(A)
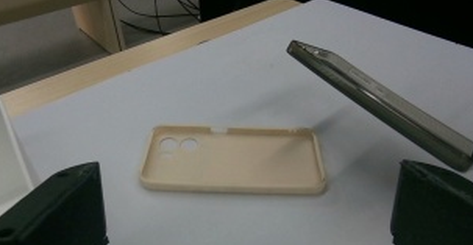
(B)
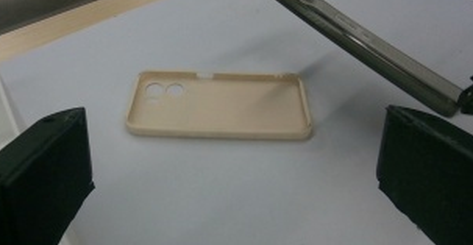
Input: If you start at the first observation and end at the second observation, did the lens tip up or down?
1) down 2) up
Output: 1
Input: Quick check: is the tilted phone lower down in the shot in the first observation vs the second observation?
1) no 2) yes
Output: 2
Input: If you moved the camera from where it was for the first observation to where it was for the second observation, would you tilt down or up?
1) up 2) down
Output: 2
